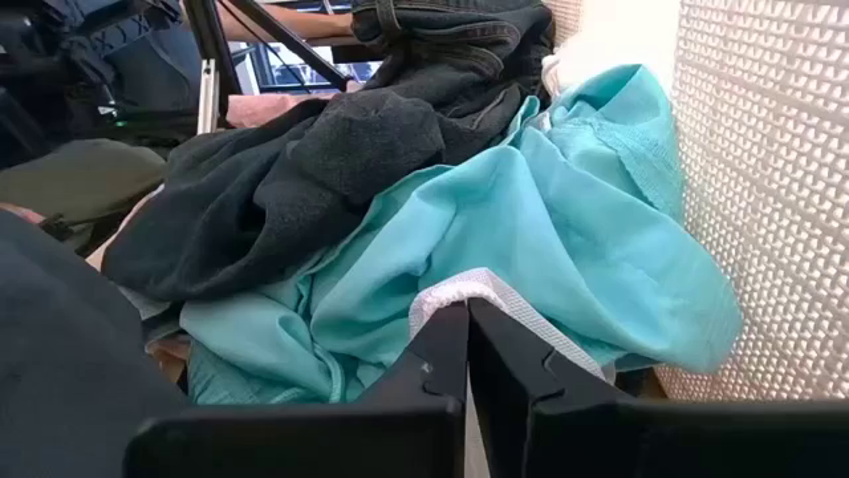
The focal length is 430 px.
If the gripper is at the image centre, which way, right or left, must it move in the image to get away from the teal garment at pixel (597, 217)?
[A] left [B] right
[A]
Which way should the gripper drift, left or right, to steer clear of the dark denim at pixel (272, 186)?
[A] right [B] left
[A]
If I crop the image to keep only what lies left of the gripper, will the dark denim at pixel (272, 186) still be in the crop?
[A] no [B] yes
[B]
